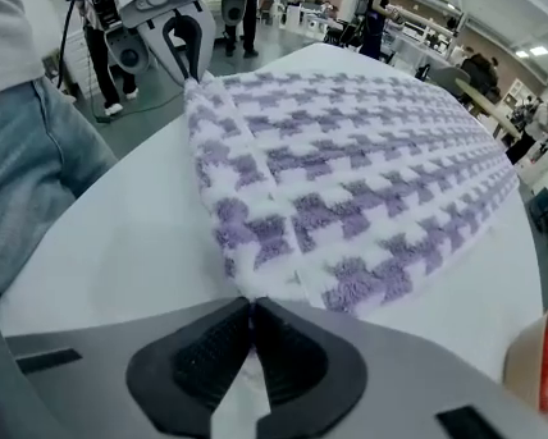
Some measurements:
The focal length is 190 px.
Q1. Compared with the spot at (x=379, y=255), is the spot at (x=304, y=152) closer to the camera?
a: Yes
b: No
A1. b

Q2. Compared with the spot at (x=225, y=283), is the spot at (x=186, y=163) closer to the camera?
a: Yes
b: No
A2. b

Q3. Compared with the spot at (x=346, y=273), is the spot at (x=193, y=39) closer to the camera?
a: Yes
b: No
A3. b

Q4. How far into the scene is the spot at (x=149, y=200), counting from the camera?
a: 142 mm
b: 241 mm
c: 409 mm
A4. a

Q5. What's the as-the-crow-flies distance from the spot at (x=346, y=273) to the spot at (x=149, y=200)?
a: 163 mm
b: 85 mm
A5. a

